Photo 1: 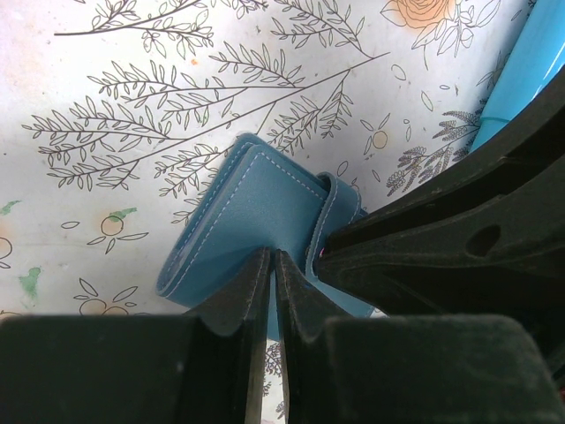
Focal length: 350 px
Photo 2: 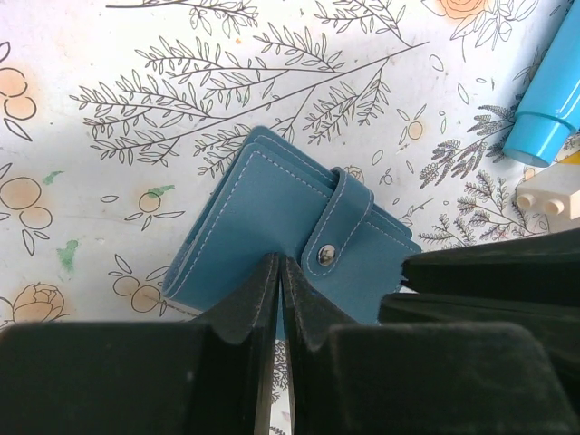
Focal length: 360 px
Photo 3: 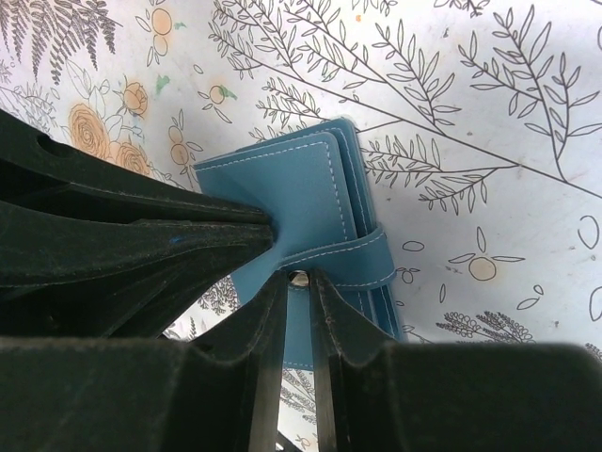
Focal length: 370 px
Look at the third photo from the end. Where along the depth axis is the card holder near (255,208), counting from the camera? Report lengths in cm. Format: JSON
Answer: {"value_cm": 14.2}
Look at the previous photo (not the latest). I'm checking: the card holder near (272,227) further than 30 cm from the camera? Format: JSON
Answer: {"value": false}
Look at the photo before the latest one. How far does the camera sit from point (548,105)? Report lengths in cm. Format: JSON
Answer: {"value_cm": 18.0}
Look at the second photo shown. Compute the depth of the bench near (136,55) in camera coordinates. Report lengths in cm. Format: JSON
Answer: {"value_cm": 12.6}
